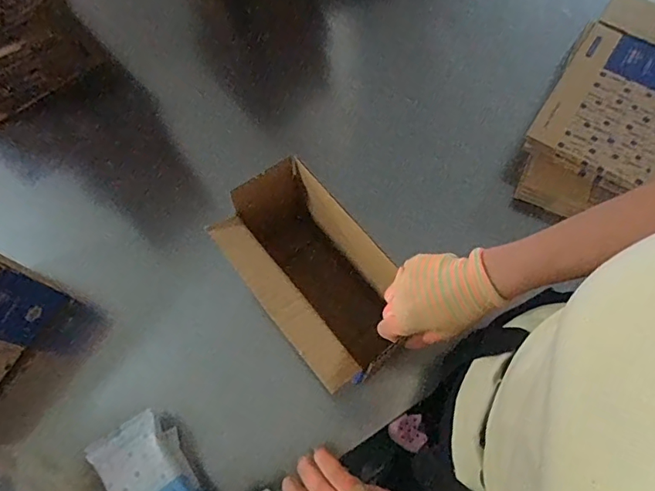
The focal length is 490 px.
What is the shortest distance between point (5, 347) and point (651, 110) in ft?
3.016

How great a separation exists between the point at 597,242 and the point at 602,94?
37.8cm

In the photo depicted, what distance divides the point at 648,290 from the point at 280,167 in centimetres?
40.8

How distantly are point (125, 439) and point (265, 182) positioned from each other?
34.2 centimetres

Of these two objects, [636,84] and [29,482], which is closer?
[636,84]

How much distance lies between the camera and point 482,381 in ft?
1.449

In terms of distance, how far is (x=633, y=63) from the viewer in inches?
27.69

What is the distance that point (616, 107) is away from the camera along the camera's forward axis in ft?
2.246

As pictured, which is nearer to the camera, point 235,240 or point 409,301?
point 409,301

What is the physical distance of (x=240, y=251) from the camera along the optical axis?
1.798ft

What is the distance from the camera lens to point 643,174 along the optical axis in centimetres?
64.7

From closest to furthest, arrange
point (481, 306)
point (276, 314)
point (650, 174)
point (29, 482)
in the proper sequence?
1. point (481, 306)
2. point (276, 314)
3. point (650, 174)
4. point (29, 482)

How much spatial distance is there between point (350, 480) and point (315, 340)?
0.150 metres

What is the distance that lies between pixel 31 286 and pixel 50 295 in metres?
0.031

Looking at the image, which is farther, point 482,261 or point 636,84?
point 636,84

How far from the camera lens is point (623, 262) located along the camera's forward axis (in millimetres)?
261

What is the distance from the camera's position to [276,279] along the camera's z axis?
1.807 feet

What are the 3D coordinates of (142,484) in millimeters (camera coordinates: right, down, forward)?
(-211, 272, 557)

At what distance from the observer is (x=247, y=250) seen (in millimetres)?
553

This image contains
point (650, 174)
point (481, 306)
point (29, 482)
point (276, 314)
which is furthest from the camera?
point (29, 482)

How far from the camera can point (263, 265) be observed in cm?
55.2

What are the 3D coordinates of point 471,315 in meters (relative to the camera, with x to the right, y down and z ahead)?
(0.136, 0.066, 0.462)

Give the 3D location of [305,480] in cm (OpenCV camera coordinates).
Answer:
(-2.4, 25.6, 53.3)
